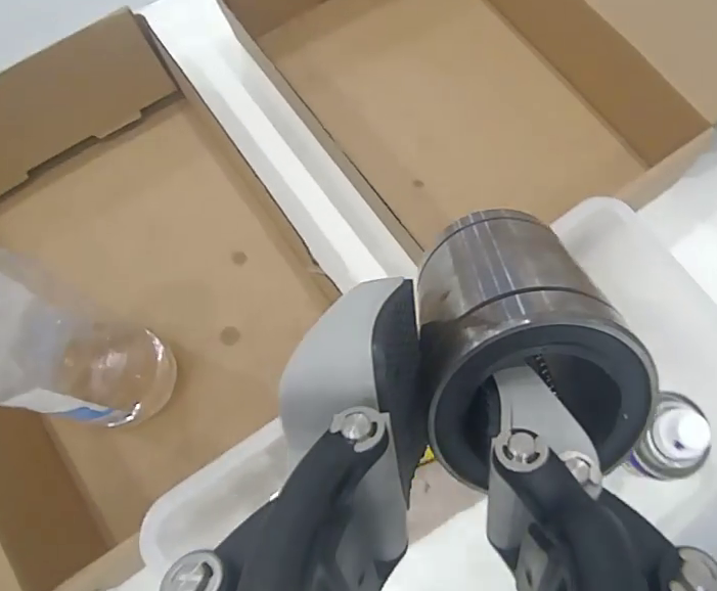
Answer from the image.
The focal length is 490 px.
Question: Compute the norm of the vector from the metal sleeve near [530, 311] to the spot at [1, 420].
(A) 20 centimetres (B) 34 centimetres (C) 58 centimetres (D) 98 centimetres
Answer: B

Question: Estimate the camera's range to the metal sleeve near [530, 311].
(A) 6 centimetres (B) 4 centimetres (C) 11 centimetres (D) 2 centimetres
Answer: C

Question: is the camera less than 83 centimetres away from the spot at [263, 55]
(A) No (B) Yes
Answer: B

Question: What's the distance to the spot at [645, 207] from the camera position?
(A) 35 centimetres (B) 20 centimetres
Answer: A

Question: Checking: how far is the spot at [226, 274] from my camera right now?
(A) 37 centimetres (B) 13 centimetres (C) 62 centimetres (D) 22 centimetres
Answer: A

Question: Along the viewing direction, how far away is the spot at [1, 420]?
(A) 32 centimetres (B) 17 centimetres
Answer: A

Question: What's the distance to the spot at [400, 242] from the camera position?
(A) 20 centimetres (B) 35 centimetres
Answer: B

